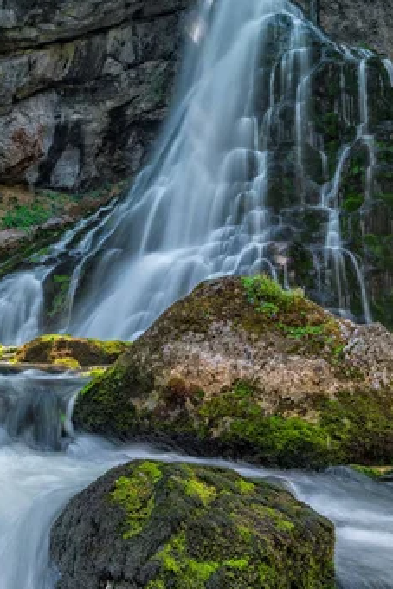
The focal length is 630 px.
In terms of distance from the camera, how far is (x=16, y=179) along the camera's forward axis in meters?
24.2

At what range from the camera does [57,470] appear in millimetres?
6023

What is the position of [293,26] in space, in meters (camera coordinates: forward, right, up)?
(25.48, 3.96, 10.88)

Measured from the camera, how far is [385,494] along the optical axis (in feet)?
17.4

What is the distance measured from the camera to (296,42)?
24.5 metres

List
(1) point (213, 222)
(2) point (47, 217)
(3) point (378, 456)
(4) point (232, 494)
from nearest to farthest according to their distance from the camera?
(4) point (232, 494) → (3) point (378, 456) → (1) point (213, 222) → (2) point (47, 217)

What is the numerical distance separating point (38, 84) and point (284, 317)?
797 inches

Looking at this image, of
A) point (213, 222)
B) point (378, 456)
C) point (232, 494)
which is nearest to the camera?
point (232, 494)

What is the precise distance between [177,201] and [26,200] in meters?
6.42

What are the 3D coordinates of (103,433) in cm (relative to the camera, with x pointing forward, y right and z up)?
(680, -100, -149)

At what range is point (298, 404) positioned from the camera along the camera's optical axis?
5.91 m

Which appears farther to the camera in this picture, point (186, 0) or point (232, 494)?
point (186, 0)

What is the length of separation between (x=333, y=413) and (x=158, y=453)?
176 cm

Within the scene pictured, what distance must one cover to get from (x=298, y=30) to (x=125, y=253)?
1241 centimetres

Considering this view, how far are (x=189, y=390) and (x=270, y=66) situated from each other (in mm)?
20495

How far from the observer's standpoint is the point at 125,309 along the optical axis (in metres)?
17.5

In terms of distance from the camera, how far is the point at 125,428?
657 cm

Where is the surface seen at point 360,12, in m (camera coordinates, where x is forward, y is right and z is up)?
(26.66, 7.05, 12.03)

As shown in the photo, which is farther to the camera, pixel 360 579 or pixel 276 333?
pixel 276 333

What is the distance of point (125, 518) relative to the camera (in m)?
3.41

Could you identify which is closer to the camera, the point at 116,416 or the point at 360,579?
the point at 360,579

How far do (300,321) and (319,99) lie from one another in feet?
56.1

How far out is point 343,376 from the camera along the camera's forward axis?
6.05m
